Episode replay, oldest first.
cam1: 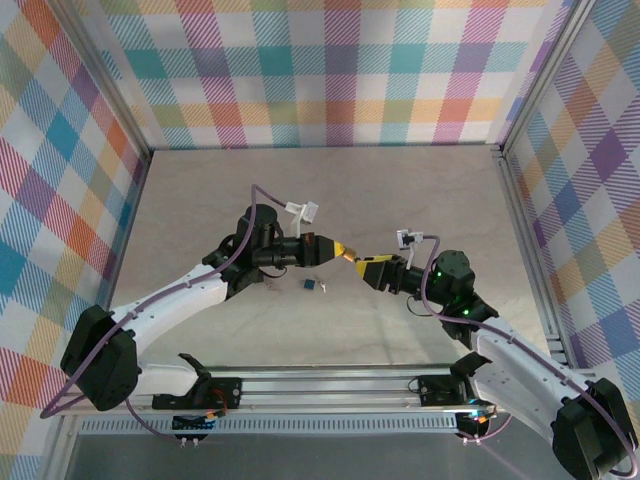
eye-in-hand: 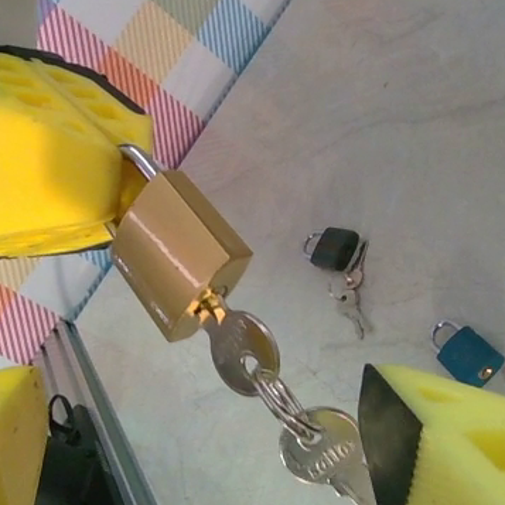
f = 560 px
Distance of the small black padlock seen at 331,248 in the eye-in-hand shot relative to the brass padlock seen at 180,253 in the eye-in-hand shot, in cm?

32.2

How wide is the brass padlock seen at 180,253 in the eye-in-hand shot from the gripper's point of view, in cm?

2.7

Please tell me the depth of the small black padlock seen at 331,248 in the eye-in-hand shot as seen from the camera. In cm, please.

40.4

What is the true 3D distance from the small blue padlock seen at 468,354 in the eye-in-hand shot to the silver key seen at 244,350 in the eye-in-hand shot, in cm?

23.0

